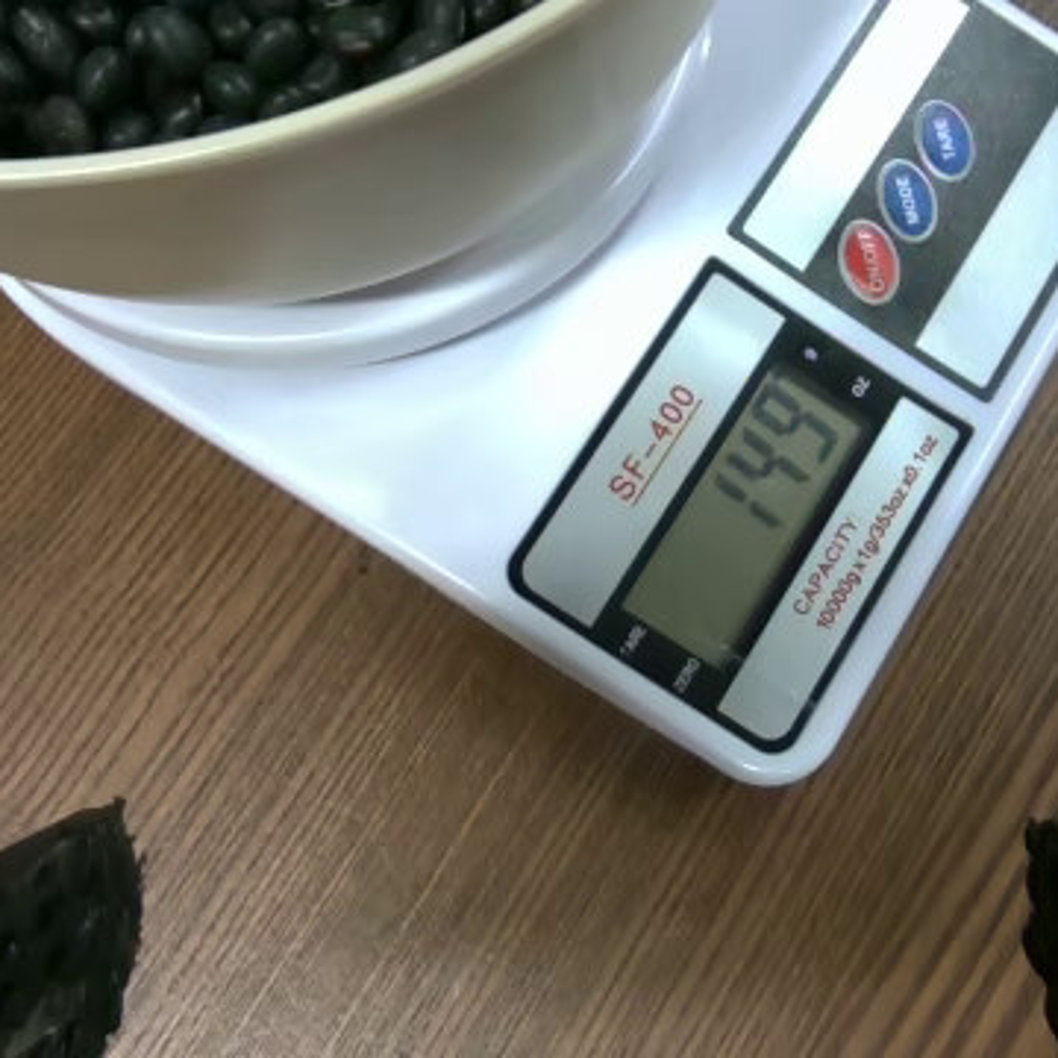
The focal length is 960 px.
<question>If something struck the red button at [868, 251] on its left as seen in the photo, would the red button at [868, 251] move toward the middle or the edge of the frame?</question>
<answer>the edge</answer>
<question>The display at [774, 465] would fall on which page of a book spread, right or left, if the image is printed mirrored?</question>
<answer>left</answer>
